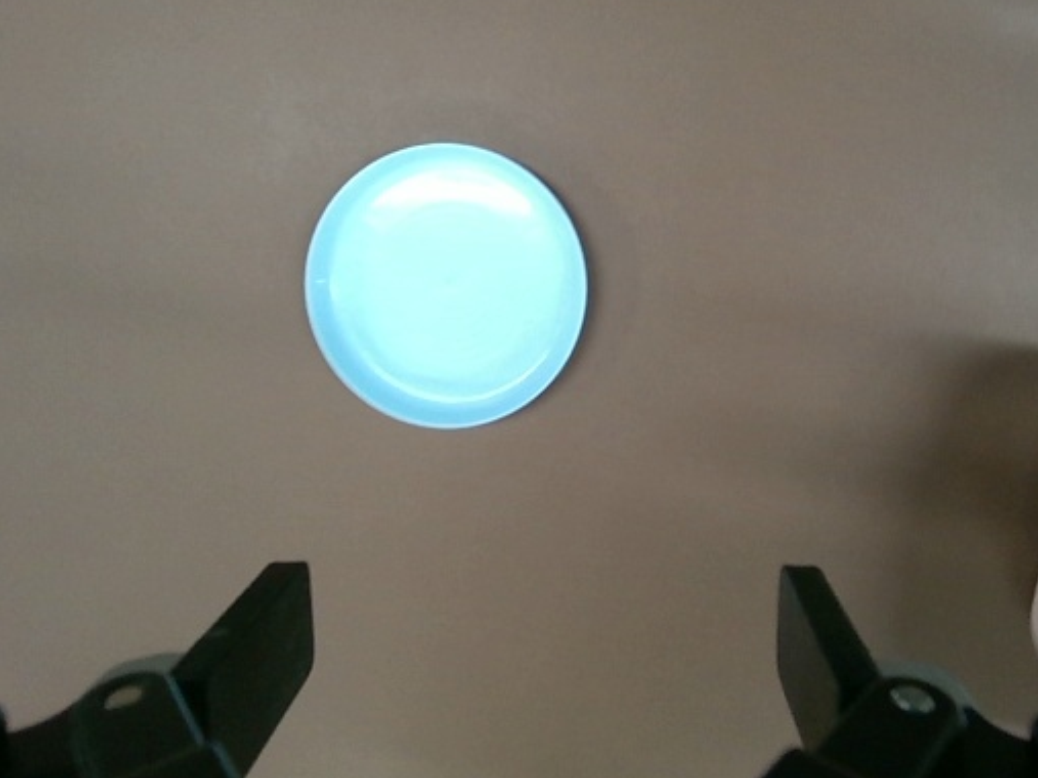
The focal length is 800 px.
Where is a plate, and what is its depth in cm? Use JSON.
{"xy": [445, 265], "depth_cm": 52.7}
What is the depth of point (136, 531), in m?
0.566
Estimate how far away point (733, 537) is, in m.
0.538
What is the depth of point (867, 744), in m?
0.094
